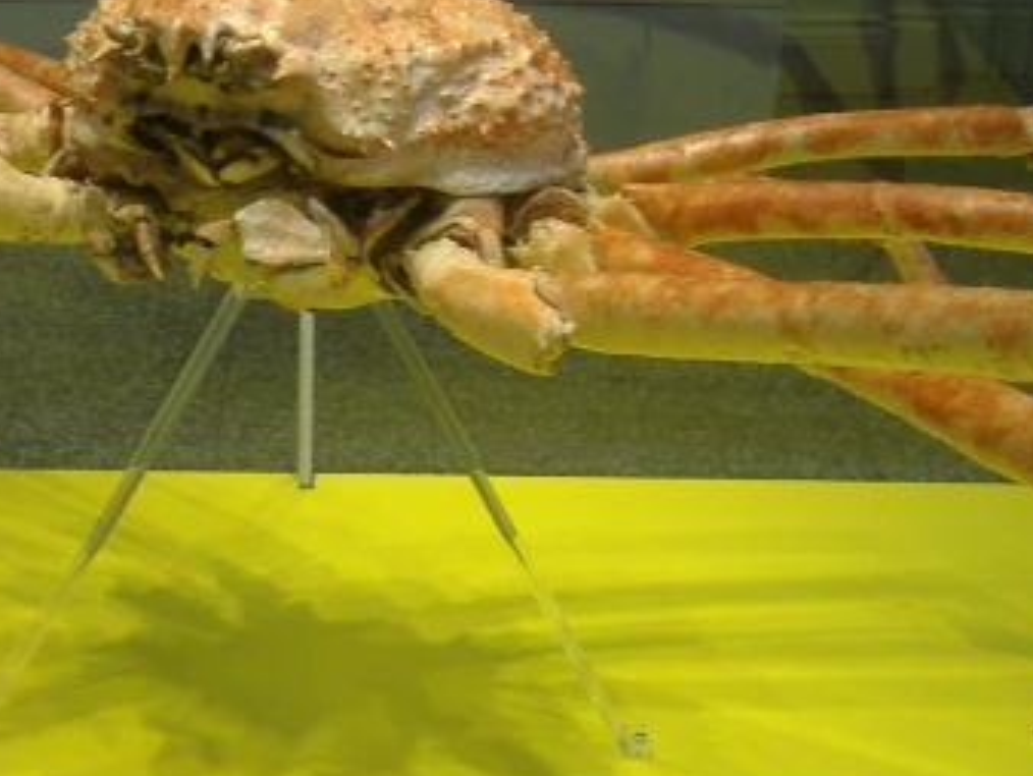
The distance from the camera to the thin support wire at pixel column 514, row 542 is 1.97 m.
